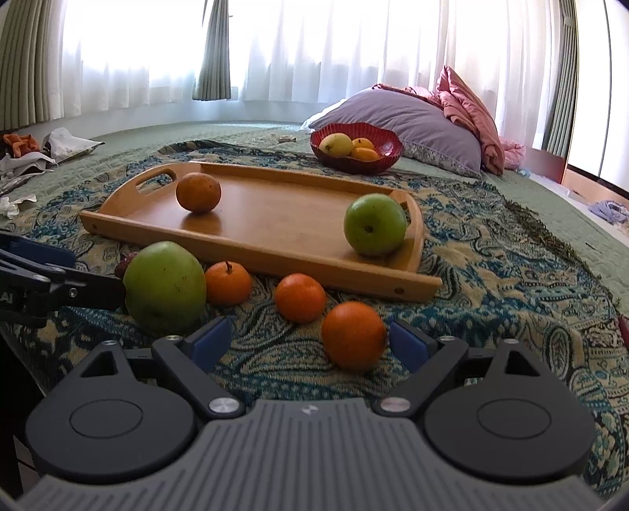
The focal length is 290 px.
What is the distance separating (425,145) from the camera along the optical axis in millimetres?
864

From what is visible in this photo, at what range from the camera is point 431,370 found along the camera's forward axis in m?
0.069

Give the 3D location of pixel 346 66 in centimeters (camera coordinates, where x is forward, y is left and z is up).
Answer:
(148.5, -20.9, 108.6)

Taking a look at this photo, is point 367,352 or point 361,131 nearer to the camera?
point 367,352

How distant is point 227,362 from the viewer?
0.157 meters

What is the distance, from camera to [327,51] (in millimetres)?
1459

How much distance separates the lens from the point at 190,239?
0.236 metres

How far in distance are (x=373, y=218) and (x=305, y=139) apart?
0.860 meters

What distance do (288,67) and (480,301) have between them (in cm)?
182.2

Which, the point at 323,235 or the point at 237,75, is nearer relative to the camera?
the point at 323,235

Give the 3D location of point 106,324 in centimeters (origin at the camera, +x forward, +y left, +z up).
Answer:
(16.1, 14.1, -5.1)

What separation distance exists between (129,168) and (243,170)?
276mm

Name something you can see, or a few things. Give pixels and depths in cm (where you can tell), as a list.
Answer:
- green quilt (235, 133)
- purple pillow (405, 117): 92.7 cm
- green apple (375, 224): 24.1 cm
- wooden tray (274, 219): 32.3 cm
- orange (198, 193): 29.1 cm

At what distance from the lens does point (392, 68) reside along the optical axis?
1.405 m

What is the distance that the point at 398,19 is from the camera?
1241mm

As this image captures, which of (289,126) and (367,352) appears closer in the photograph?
(367,352)

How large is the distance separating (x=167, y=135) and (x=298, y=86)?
0.939 m

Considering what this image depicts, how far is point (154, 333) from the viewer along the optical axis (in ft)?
0.526
